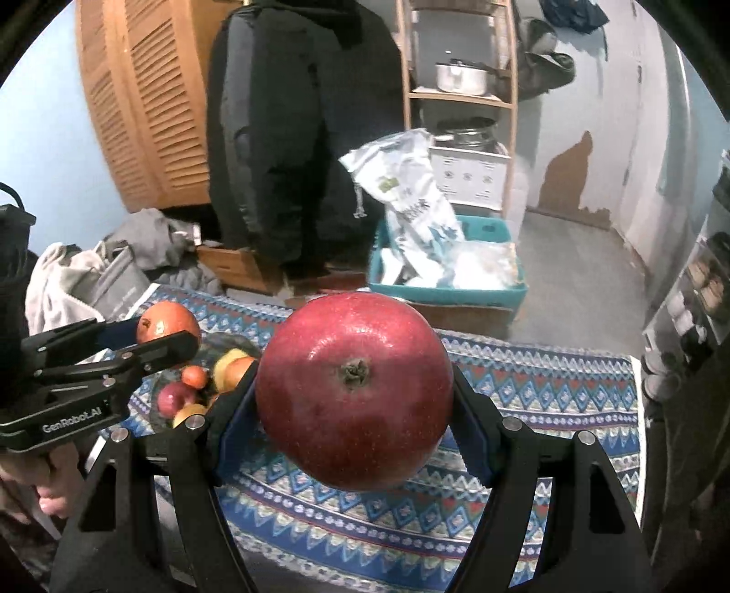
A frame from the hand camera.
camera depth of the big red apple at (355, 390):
8.0 centimetres
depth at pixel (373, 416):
7.8 centimetres
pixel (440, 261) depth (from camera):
61.4 centimetres
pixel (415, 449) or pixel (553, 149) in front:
pixel (415, 449)
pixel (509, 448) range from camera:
6.3 centimetres
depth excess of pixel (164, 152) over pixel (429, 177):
9.3 centimetres
